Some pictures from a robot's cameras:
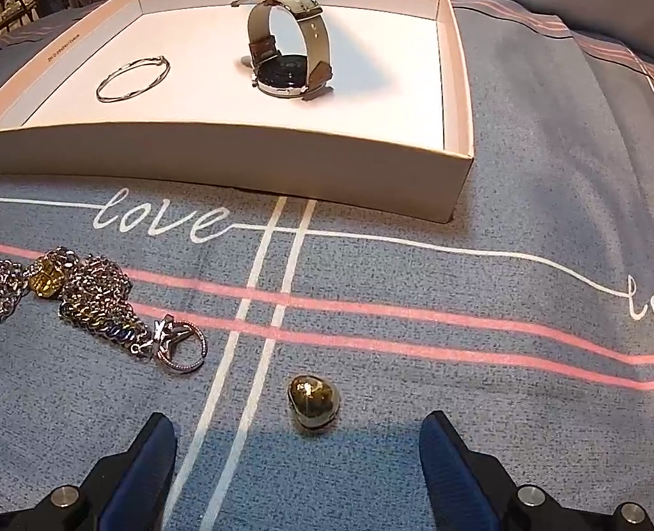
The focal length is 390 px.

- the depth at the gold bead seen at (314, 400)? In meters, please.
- 0.110 m
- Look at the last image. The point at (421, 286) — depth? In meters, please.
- 0.141 m
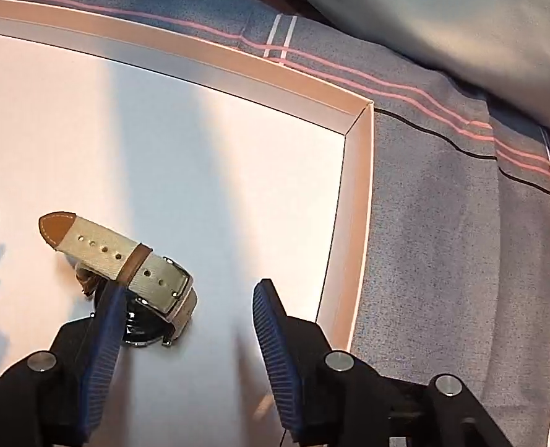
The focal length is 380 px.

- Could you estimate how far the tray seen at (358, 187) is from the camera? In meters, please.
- 0.209 m
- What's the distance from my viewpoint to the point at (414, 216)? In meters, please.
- 0.238 m
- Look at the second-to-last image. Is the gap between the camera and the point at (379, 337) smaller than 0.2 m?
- yes
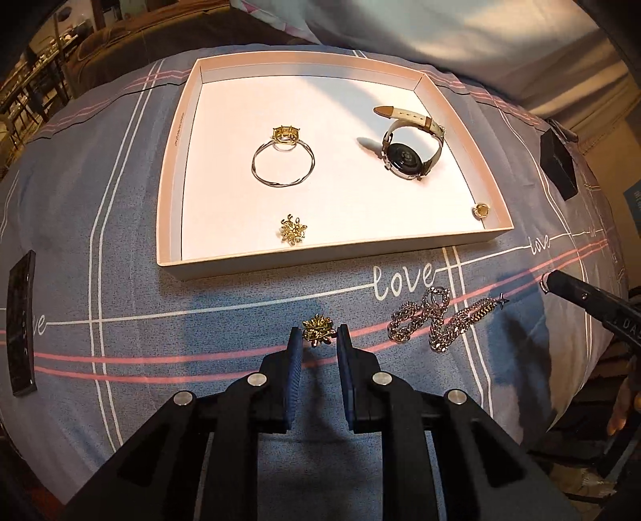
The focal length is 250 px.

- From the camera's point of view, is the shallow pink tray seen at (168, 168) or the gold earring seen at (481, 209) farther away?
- the gold earring
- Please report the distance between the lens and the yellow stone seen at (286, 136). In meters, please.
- 0.189 m
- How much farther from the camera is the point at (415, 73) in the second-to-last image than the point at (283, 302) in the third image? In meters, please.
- 0.134 m
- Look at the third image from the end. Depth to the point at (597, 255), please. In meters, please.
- 0.154 m
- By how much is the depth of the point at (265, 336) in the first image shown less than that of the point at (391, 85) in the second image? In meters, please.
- 0.142 m
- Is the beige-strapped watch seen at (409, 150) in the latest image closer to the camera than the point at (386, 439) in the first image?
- no
